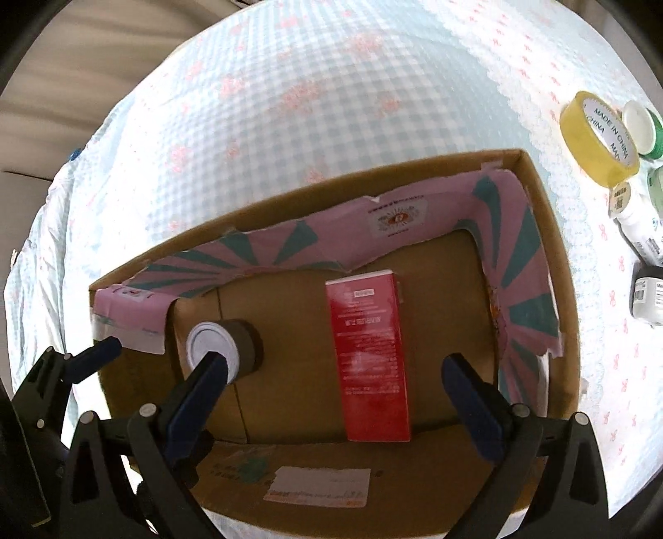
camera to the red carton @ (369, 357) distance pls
142 mm.
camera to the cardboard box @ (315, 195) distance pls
96 mm.
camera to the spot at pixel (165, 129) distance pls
270 mm.
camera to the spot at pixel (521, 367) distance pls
107 mm.
